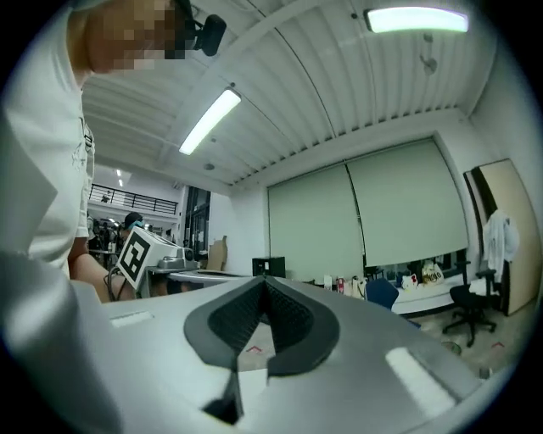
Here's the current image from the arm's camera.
Question: Judge whether the point at (234, 153) lies more than 6 m away from the camera.
Answer: No

Question: I'd like the distance from the camera to the point at (228, 178). Give it in m.
Answer: 3.39

Question: closest to cam between the point at (319, 173) and the point at (339, 237)?
Answer: point at (339, 237)

Question: Out of the point at (357, 275) and the point at (234, 160), which is closer in?
Answer: point at (357, 275)

Question: Need depth of the point at (384, 231) from the camera. Give it in m.
Answer: 1.63

Question: Estimate the real-world distance between the point at (319, 173) and the point at (228, 178). Give it in m.
Answer: 2.35

Question: Give the 3D distance separating the point at (234, 160) and the point at (234, 153). Give it in m.
Answer: 0.27

